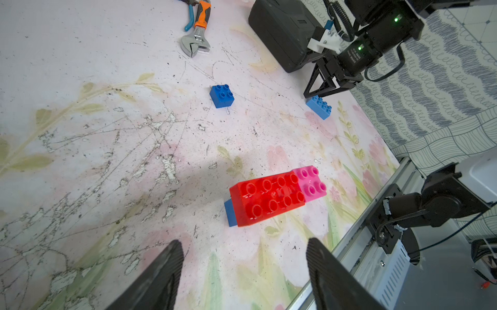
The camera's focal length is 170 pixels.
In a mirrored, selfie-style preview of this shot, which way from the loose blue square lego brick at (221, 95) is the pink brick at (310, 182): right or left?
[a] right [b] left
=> b
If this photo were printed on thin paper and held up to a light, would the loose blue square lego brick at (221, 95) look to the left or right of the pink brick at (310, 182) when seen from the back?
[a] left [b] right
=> b
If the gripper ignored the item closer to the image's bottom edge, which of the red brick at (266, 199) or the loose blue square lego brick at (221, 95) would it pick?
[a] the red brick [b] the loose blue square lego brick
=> b
